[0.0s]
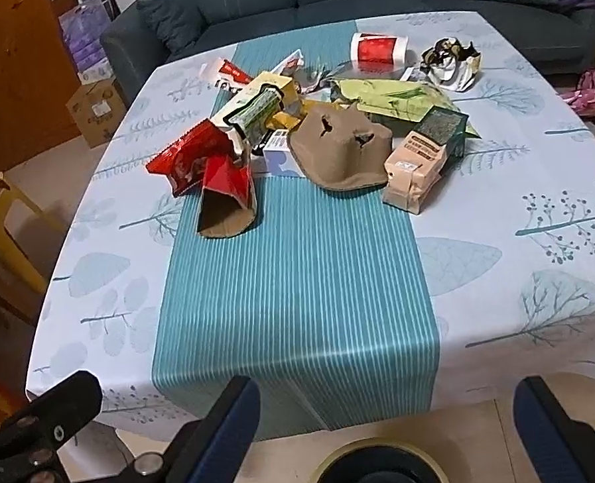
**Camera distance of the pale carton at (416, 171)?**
Looking through the camera, the pale carton at (416, 171) is about 31.0 centimeters away.

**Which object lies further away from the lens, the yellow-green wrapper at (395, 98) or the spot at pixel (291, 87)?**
In terms of distance to the camera, between the yellow-green wrapper at (395, 98) and the spot at pixel (291, 87) the larger belongs to the spot at pixel (291, 87).

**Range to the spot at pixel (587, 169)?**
The spot at pixel (587, 169) sits 33.8 centimeters from the camera.

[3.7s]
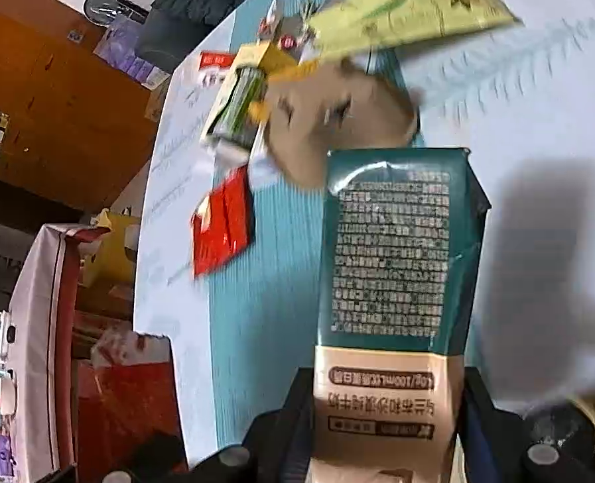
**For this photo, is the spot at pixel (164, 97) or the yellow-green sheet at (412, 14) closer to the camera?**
For the spot at pixel (164, 97) versus the yellow-green sheet at (412, 14), closer to the camera is the yellow-green sheet at (412, 14).

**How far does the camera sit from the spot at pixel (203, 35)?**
The spot at pixel (203, 35) lies at roughly 146.3 centimeters from the camera.

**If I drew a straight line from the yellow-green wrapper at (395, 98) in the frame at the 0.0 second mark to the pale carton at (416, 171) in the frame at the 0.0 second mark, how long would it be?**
Taking depth into account, the yellow-green wrapper at (395, 98) in the frame at the 0.0 second mark and the pale carton at (416, 171) in the frame at the 0.0 second mark are 11.1 centimeters apart.

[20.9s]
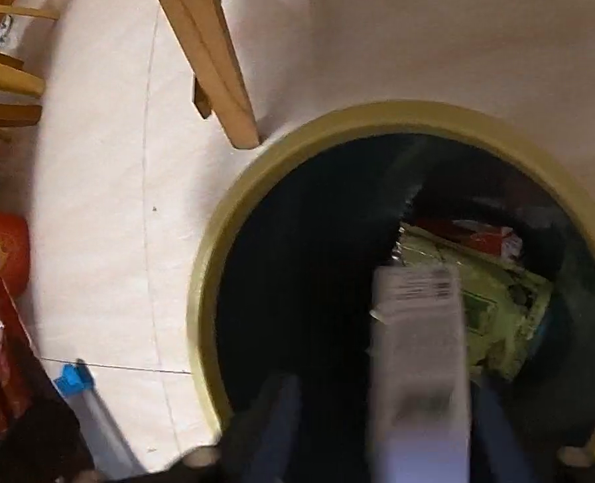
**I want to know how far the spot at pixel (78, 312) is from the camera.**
In this image, the depth of the spot at pixel (78, 312) is roughly 79.6 centimeters.

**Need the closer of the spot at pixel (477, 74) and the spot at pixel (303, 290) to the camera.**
Of the spot at pixel (303, 290) and the spot at pixel (477, 74), the one nearer the lens is the spot at pixel (303, 290).

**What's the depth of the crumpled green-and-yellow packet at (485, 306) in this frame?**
From the viewpoint of this photo, the crumpled green-and-yellow packet at (485, 306) is 30.2 centimeters away.

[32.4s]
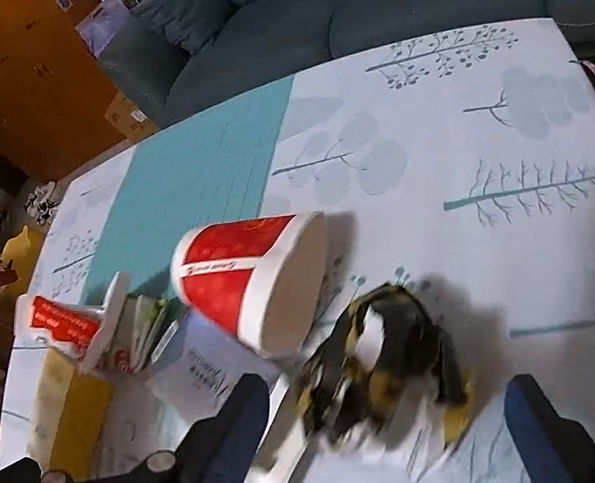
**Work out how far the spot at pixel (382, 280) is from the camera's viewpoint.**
The spot at pixel (382, 280) lies at roughly 21.8 centimeters from the camera.

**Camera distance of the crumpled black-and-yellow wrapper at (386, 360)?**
The camera is separated from the crumpled black-and-yellow wrapper at (386, 360) by 14.1 centimeters.

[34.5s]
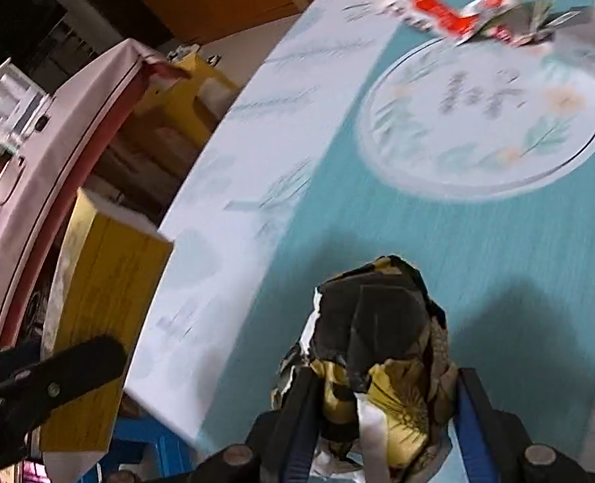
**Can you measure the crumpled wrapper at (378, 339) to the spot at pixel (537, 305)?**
The Euclidean distance from the crumpled wrapper at (378, 339) to the spot at pixel (537, 305) measures 12.9 centimeters.

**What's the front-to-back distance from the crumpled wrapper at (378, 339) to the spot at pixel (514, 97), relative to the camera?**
The range offset of the spot at pixel (514, 97) beyond the crumpled wrapper at (378, 339) is 15.2 centimeters.

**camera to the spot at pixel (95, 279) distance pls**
Measured from the camera, the spot at pixel (95, 279) is 15.2 centimeters away.

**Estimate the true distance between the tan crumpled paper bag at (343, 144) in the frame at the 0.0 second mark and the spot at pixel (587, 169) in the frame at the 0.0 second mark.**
As the crow flies, the tan crumpled paper bag at (343, 144) in the frame at the 0.0 second mark to the spot at pixel (587, 169) in the frame at the 0.0 second mark is 25.7 centimeters.

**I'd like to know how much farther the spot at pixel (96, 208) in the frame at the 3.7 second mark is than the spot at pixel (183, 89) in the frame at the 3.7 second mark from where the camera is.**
The depth of the spot at pixel (96, 208) in the frame at the 3.7 second mark exceeds that of the spot at pixel (183, 89) in the frame at the 3.7 second mark by 238.3 centimeters.

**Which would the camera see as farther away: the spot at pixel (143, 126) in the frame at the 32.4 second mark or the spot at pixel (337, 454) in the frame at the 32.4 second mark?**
Comparing the spot at pixel (337, 454) in the frame at the 32.4 second mark and the spot at pixel (143, 126) in the frame at the 32.4 second mark, the more distant object is the spot at pixel (143, 126) in the frame at the 32.4 second mark.

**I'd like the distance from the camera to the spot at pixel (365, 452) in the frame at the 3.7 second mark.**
The spot at pixel (365, 452) in the frame at the 3.7 second mark appears at a camera distance of 9.6 centimeters.

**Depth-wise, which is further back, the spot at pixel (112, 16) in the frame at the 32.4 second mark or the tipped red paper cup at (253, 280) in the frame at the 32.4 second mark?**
Between the spot at pixel (112, 16) in the frame at the 32.4 second mark and the tipped red paper cup at (253, 280) in the frame at the 32.4 second mark, the more distant from the lens is the spot at pixel (112, 16) in the frame at the 32.4 second mark.

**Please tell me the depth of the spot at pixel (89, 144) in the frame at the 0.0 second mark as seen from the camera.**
The estimated depth of the spot at pixel (89, 144) in the frame at the 0.0 second mark from the camera is 203.2 centimeters.

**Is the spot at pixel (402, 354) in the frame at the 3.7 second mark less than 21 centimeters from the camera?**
Yes

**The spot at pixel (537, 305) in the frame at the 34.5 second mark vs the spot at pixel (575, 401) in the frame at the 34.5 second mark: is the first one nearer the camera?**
No

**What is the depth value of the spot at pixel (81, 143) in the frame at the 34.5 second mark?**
The spot at pixel (81, 143) in the frame at the 34.5 second mark has a depth from the camera of 86.9 centimeters.

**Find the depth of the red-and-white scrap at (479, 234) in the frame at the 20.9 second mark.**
Looking through the camera, the red-and-white scrap at (479, 234) in the frame at the 20.9 second mark is about 32.9 centimeters away.

